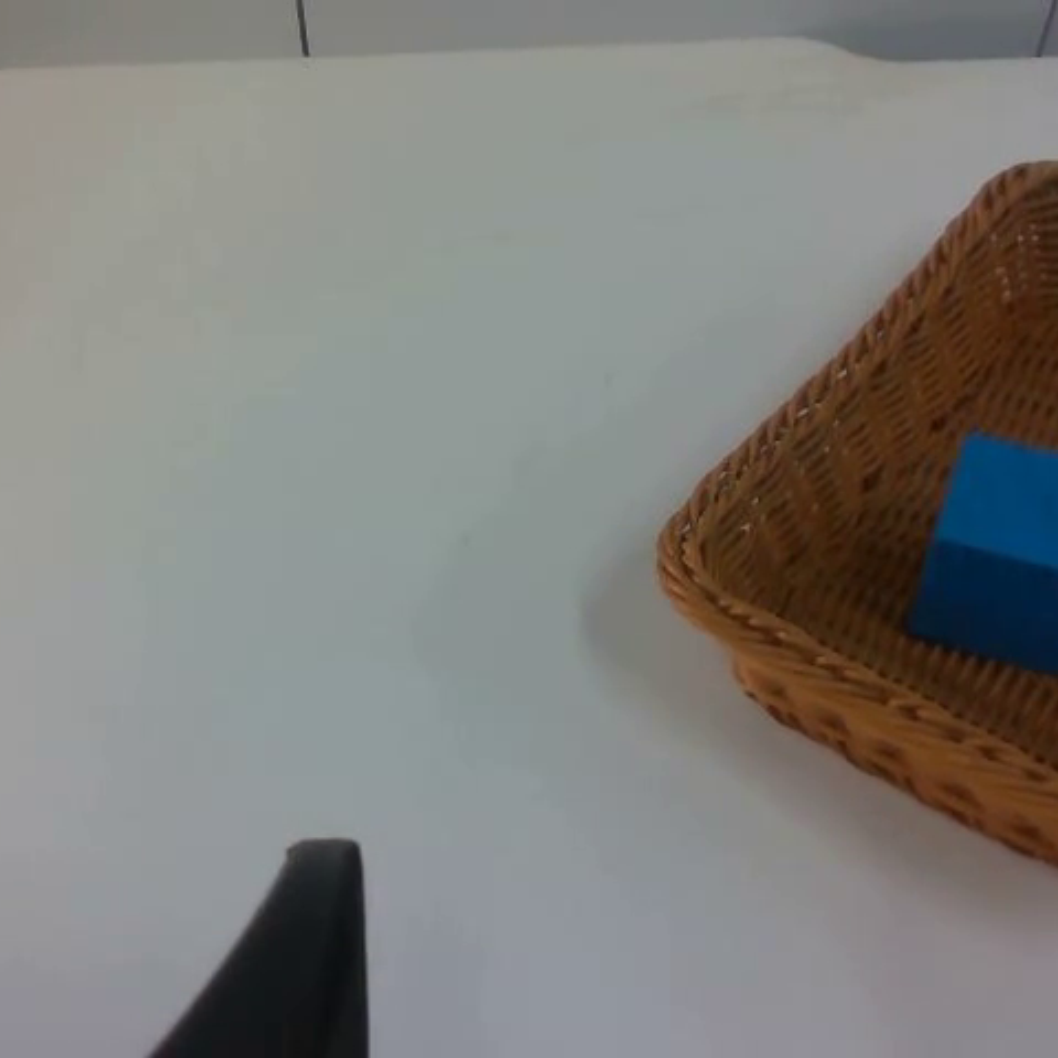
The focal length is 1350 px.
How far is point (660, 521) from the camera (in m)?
0.518
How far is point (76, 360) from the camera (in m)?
0.601
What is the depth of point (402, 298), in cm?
61.6
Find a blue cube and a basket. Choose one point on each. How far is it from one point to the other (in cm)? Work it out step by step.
Blue cube: at (1008, 574), depth ~ 41.9 cm
Basket: at (792, 552), depth ~ 47.3 cm
Difference across the image ~ 5.0 cm
Depth difference = 47.3 - 41.9 = 5.4 cm
Straight-line distance = sqrt(difference across the image**2 + depth difference**2) = sqrt(5.0**2 + 5.4**2) = 7.4 cm
